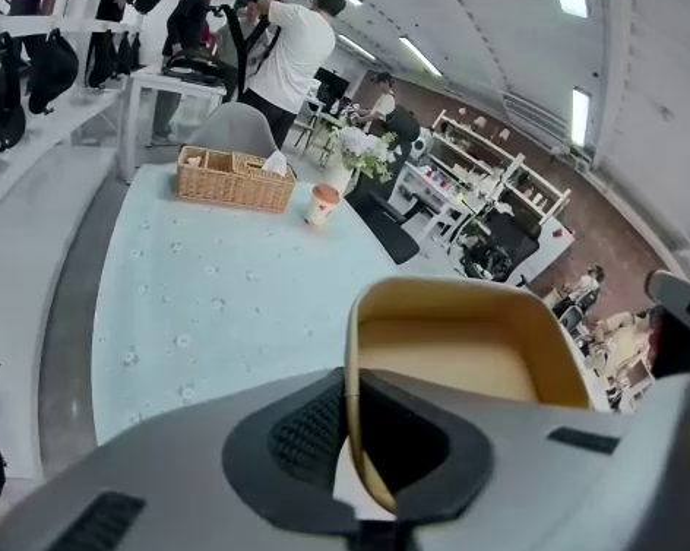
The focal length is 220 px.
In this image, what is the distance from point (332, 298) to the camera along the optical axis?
0.50 meters

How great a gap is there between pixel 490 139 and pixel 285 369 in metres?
4.94

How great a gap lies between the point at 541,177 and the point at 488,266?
2502 mm

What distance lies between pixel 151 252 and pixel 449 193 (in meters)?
2.56

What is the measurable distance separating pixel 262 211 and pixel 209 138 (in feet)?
2.01

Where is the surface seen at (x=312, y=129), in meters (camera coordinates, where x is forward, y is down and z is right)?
(3.044, -2.295, -0.528)

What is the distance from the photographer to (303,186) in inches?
31.88

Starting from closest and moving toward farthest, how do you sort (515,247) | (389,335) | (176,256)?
(389,335)
(176,256)
(515,247)

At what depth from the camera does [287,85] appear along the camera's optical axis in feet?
3.72

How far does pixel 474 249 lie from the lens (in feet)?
6.67

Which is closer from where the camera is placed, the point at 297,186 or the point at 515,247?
the point at 297,186

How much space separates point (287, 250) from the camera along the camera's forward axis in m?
0.53

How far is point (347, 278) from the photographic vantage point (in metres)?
0.57

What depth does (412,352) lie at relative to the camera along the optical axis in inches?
5.86

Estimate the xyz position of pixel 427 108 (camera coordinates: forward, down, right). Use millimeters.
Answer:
(4225, -3925, 1952)

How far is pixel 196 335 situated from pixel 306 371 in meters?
0.19

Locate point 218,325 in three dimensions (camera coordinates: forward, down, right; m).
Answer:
(0.334, 0.084, -0.207)

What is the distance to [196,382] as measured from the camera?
0.864 feet

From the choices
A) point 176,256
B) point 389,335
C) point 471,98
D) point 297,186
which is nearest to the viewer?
point 389,335

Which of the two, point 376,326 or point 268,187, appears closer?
point 376,326

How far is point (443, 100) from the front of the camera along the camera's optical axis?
395.0cm

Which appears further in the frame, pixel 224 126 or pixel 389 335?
pixel 224 126

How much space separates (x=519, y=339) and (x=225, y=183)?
62.9 cm
